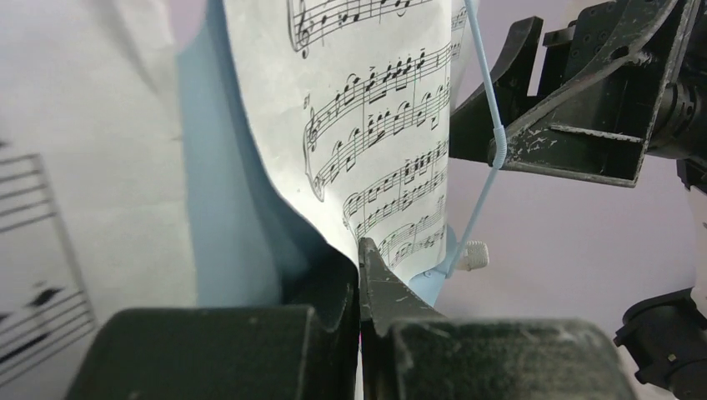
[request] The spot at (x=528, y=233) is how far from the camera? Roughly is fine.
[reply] 72 centimetres
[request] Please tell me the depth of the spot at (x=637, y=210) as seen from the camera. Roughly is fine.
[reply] 63 centimetres
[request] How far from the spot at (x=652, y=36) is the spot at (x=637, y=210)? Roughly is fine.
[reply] 58 centimetres
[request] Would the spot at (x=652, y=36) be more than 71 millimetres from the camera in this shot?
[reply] yep
